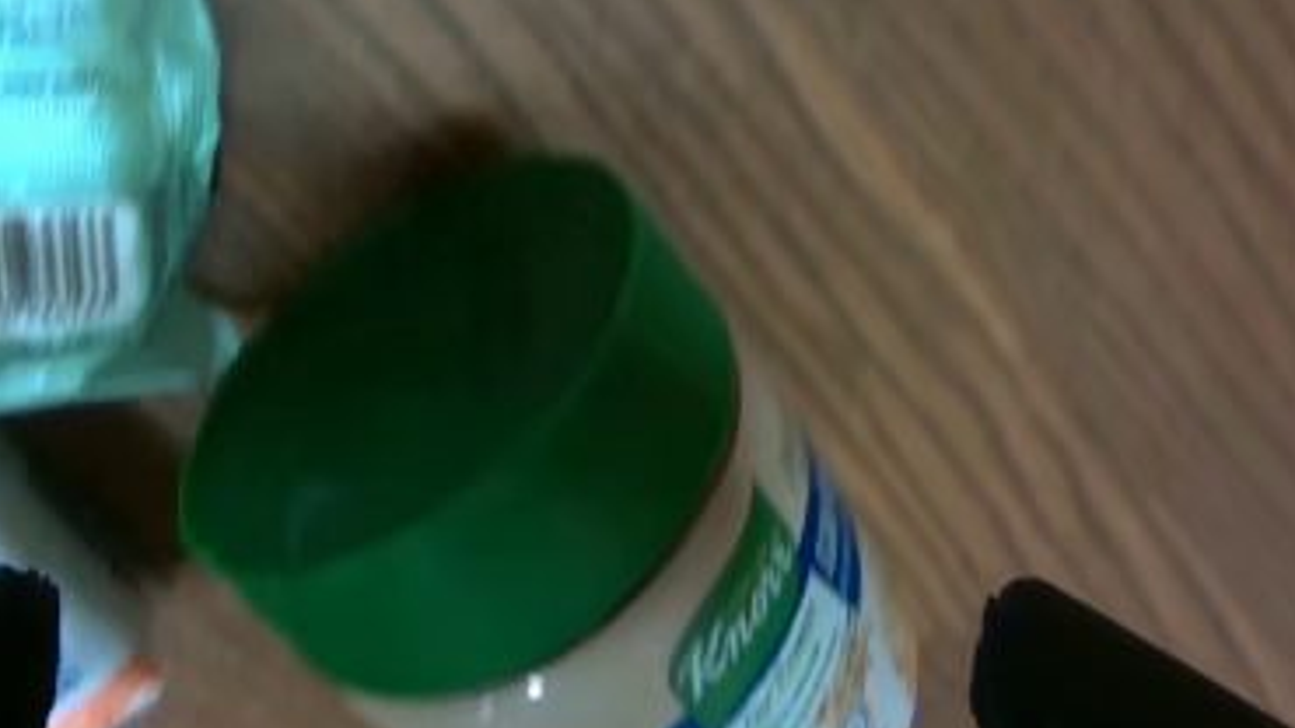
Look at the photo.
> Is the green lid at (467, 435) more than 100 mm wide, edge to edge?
No.
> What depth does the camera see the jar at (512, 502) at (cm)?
11.3 cm.
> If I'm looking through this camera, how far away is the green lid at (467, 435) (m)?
0.118 m.
